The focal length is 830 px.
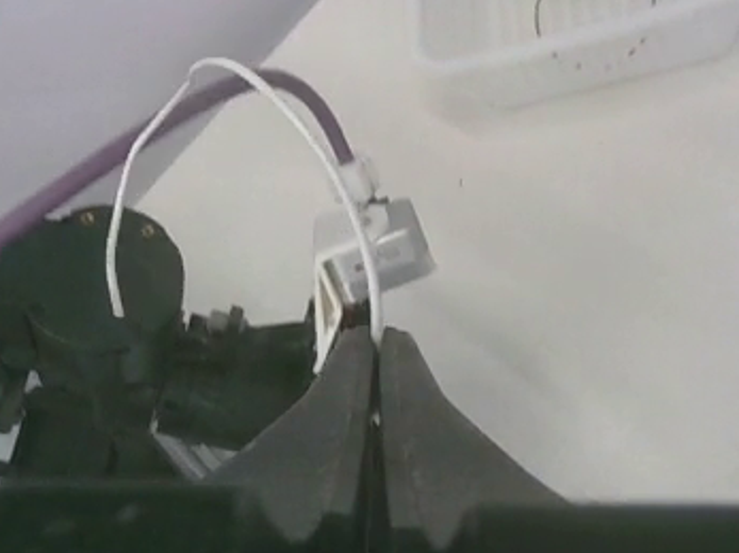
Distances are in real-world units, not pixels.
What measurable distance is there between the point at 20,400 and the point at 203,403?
74mm

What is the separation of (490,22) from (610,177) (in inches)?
8.03

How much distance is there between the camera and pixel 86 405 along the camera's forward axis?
34.5cm

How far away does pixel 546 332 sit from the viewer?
1.930 feet

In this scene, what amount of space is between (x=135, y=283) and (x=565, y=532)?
0.279 metres

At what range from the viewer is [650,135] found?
0.625 meters

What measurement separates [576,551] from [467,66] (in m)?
0.581

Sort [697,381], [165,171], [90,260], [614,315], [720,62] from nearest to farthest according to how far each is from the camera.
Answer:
1. [90,260]
2. [697,381]
3. [614,315]
4. [720,62]
5. [165,171]

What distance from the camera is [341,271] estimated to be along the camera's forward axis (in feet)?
1.076

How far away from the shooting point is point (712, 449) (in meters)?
0.509

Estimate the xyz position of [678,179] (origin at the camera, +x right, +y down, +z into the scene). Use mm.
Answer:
(225, -72, 599)

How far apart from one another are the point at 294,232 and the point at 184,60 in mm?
269

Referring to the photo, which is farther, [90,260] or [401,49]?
[401,49]

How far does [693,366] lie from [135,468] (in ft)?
1.263

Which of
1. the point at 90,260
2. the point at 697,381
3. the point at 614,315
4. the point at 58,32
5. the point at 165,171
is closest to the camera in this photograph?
the point at 90,260

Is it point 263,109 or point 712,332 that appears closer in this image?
point 712,332

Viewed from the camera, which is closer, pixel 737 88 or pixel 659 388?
pixel 659 388

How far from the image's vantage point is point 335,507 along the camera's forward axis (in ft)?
0.243

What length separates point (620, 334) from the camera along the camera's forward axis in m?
0.566

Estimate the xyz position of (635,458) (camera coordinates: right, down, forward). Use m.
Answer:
(0.169, 0.114, 0.526)

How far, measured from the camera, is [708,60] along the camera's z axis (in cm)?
63.2

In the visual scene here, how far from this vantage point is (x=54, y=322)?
0.291 metres

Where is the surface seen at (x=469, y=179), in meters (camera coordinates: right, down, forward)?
(0.082, -0.081, 0.675)
